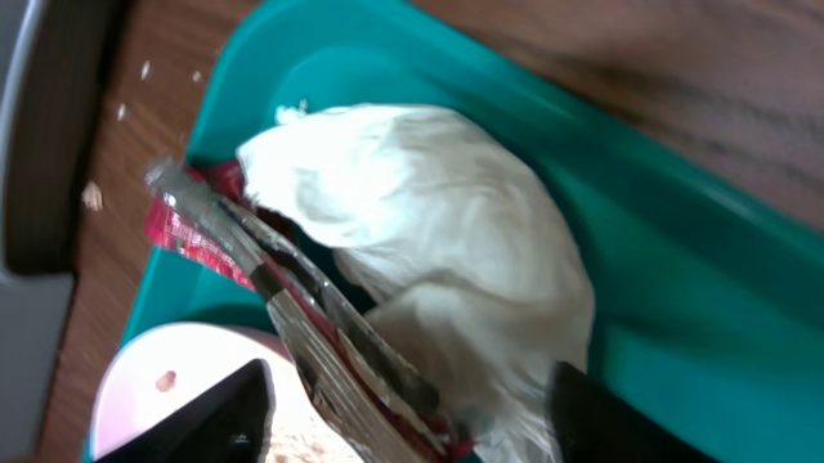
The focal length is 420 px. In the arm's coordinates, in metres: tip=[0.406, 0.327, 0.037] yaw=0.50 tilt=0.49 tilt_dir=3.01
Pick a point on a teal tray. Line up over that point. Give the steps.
Teal tray: pixel (704, 268)
Going straight down, the gripper lands at: (407, 383)
Offset right in the picture ≈ 0.062 m
Offset up in the picture ≈ 0.024 m
Picture right, in the arm's axes = (cos(yaw), sin(yaw)) = (cos(0.50), sin(0.50)) = (0.878, 0.479)
Picture up, in the arm's axes = (-sin(yaw), cos(yaw)) = (-0.479, 0.878)
Move = offset right × picture right + offset up × picture up = 0.062 × (0.878, 0.479) + 0.024 × (-0.479, 0.878) = (0.043, 0.051) m
Goal = tip + move = (0.406, 0.327) + (0.043, 0.051) = (0.449, 0.378) m
Length of the move = √(0.043² + 0.051²) = 0.067 m
Lined up already (within 0.02 m)? 0.067 ≥ 0.02, so no
